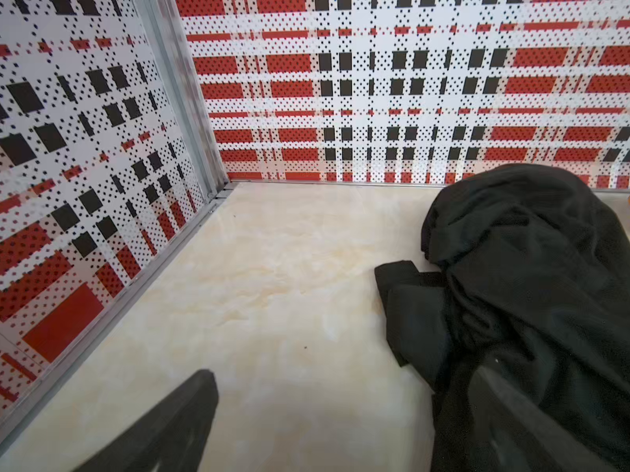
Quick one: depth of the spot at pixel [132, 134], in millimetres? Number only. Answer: 379
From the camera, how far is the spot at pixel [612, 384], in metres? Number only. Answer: 0.11
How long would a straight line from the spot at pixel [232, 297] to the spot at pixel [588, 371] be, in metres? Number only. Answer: 0.27
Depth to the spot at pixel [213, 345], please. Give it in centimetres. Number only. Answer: 24
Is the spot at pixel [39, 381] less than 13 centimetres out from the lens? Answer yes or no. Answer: no
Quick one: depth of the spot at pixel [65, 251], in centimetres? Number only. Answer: 31
